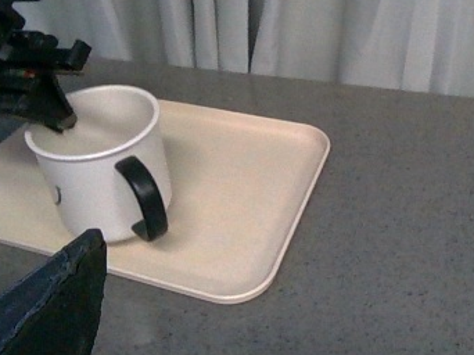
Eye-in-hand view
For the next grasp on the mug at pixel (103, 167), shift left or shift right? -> Left for the mug at pixel (103, 167).
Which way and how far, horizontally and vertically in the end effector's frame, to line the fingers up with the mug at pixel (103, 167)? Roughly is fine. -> The gripper should go 5 in left and 5 in down.
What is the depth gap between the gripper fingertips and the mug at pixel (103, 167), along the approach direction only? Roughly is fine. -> 9 in forward.
